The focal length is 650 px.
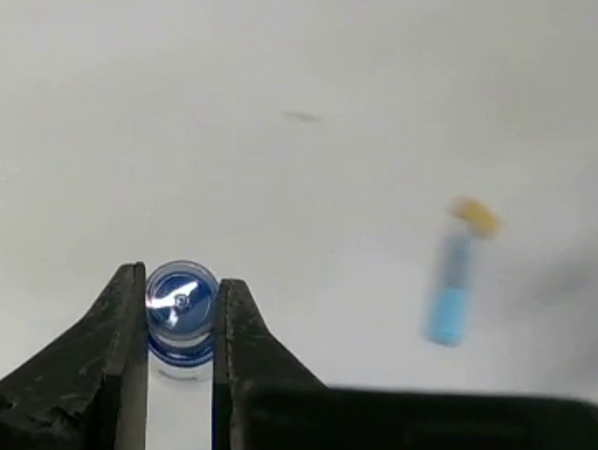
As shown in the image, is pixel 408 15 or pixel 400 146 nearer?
pixel 400 146

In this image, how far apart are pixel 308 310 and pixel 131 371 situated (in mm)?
420

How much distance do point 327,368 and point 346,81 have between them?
10.88 inches

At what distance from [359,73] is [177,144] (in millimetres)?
209

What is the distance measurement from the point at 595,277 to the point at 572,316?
0.187 ft

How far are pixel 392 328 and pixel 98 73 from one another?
0.319 m

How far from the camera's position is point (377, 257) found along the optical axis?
56.0 centimetres

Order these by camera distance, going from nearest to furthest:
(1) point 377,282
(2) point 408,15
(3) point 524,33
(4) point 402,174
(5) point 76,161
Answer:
(5) point 76,161, (1) point 377,282, (4) point 402,174, (2) point 408,15, (3) point 524,33

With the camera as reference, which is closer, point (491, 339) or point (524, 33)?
point (491, 339)

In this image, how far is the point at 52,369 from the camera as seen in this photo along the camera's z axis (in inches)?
3.36

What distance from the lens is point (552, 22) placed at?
0.795 meters

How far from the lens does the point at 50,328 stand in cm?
42.8

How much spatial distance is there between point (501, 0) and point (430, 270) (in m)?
0.376

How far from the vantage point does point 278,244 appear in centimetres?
52.7

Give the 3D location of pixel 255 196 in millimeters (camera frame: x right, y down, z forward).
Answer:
(-37, -24, 536)

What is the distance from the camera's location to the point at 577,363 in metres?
0.601

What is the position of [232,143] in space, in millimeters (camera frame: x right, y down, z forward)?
(-58, -69, 548)

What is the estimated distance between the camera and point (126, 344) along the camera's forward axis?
9.8 cm

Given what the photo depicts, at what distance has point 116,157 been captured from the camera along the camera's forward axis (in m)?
0.499

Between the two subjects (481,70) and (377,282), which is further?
(481,70)

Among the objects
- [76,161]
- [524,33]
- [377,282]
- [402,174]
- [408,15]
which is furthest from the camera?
[524,33]

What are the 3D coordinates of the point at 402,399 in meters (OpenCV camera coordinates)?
(0.005, 0.009, 0.035)

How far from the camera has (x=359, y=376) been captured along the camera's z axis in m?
0.509
